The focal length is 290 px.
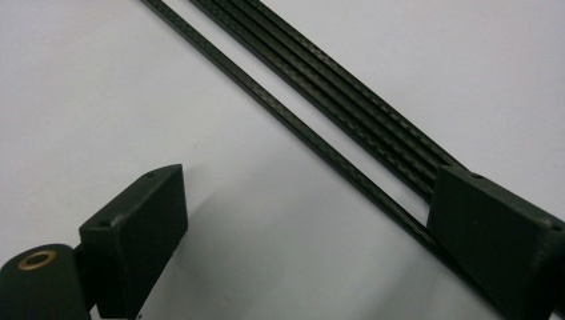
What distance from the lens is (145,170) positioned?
11.2cm

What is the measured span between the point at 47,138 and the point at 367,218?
13.1cm

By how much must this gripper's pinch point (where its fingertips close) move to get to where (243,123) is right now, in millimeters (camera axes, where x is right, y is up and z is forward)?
(-26, 23, 7)

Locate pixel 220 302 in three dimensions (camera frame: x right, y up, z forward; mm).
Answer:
(-21, -47, 96)

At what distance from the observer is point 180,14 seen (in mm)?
148

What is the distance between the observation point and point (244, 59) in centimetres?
13.4

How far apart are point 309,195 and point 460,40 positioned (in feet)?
0.357

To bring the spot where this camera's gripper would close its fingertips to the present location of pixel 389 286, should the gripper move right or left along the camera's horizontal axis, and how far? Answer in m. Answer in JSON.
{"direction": "right", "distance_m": 0.026}

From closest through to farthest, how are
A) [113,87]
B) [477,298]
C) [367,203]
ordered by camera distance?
[477,298], [367,203], [113,87]

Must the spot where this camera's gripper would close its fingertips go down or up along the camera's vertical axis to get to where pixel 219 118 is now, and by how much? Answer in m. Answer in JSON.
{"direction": "up", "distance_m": 0.025}

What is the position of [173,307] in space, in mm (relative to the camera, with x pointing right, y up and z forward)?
(-32, -43, 84)

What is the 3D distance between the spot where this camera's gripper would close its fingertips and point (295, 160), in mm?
9

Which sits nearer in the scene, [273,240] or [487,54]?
[273,240]

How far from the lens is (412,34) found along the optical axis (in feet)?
0.464

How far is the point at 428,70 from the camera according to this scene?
0.132 m

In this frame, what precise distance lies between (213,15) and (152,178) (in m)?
0.099

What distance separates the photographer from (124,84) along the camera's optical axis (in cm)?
12.8

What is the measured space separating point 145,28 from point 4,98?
68 mm

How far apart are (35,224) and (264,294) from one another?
0.086 meters

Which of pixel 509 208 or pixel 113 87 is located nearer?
pixel 509 208

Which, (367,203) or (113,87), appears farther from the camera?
(113,87)

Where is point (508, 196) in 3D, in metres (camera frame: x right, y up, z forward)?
(0.053, -0.009, 0.067)

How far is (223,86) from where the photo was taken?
5.04 inches

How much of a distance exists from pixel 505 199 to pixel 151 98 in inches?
5.07

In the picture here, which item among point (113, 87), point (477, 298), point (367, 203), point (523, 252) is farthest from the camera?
point (113, 87)

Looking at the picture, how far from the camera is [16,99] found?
0.125 meters

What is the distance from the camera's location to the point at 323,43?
0.455 ft
